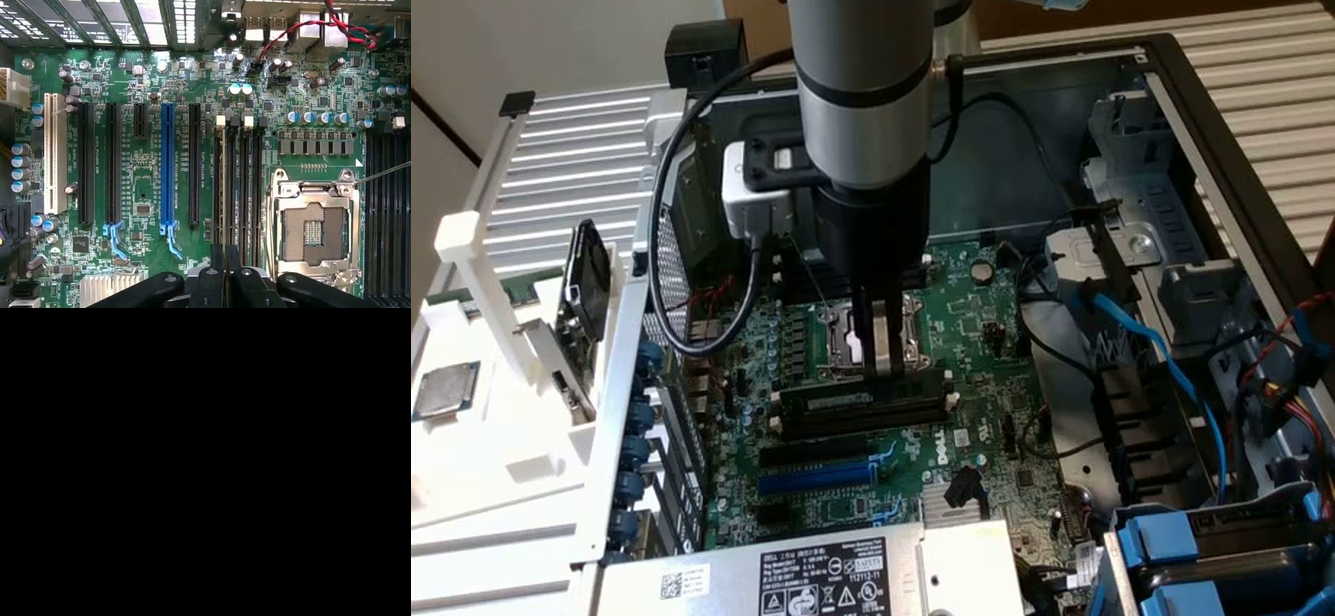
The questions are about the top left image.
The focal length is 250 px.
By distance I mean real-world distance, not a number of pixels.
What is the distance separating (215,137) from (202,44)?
0.230ft

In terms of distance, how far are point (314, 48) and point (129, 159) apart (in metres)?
0.163

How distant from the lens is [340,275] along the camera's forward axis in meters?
0.200

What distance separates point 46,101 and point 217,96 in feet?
0.405

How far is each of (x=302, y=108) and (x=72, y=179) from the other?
0.188 metres

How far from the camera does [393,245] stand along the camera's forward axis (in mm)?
205

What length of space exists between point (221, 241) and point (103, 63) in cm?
16.6

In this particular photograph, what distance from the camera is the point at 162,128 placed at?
0.624 feet

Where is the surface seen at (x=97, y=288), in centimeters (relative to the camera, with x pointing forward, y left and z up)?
(19.0, 8.1, -10.0)

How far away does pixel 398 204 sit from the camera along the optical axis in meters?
0.205

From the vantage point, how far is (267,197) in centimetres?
19.9

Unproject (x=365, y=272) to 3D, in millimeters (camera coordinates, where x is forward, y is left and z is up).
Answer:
(205, -132, -95)

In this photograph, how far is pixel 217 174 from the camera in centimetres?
19.7

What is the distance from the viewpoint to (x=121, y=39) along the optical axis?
0.592 ft

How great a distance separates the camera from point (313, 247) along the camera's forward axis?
0.201 meters

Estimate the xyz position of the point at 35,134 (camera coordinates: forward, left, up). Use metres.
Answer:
(0.187, 0.127, 0.017)

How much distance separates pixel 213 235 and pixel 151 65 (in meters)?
0.142
